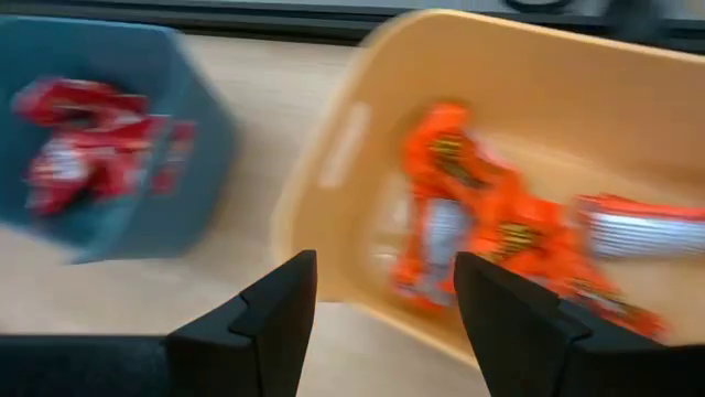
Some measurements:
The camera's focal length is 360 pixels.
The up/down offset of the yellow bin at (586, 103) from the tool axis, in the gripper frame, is 40 mm up.
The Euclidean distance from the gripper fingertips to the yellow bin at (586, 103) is 132 mm.
